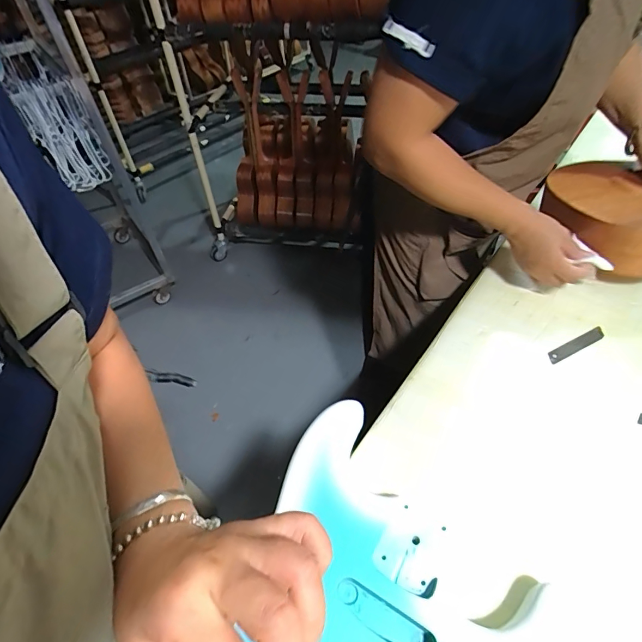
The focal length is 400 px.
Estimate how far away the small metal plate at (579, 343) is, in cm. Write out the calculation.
Edge pixels: (549, 359), (602, 331)
Actual span ≈ 8.0 cm
Span in pixels = sqrt((602 - 549)^2 + (359 - 331)^2) = 60 px
Depth = focal length * actual span / span in pixels = 400 * 8.0 / 60 = 53.3 cm
